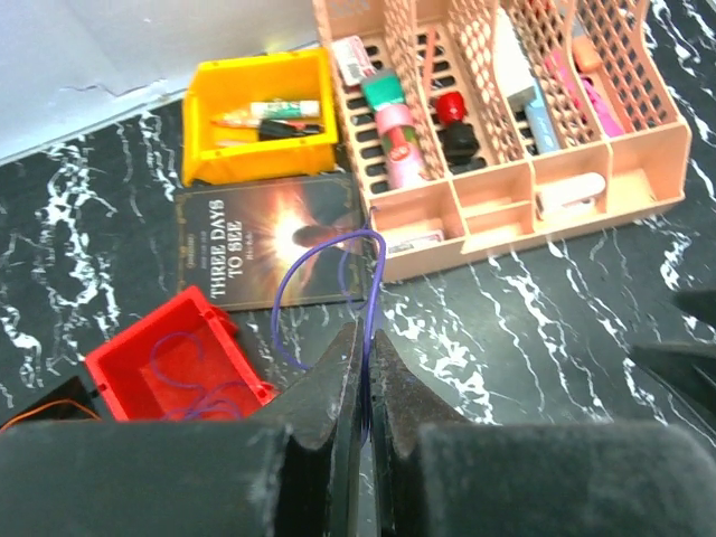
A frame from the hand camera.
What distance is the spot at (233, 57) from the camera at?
Looks like 63 centimetres.

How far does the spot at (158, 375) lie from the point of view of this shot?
50 centimetres from the camera.

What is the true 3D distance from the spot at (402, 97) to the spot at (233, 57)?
23 centimetres or so.

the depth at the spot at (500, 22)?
Its depth is about 55 centimetres.

